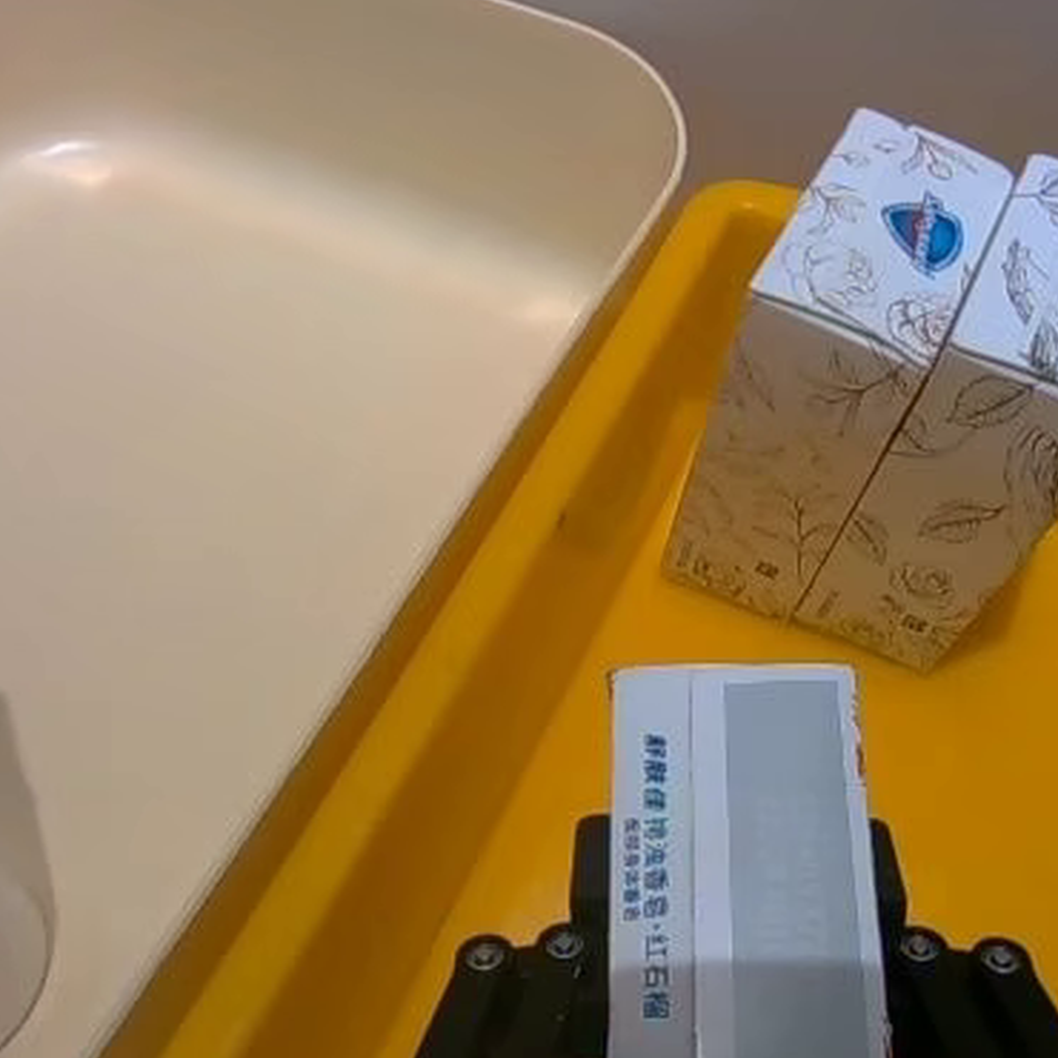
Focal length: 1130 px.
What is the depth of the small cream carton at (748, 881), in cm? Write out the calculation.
True size ~ 3.4 cm
Edge pixels: (611, 883), (877, 881)
Apparent size = sqrt((877 - 611)**2 + (883 - 881)**2) = 266 px
Depth = focal length * true size / apparent size = 1130 * 3.4 / 266 = 14.4 cm
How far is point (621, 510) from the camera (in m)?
0.25
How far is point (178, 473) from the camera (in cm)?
30.0
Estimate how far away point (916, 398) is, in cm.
20.2
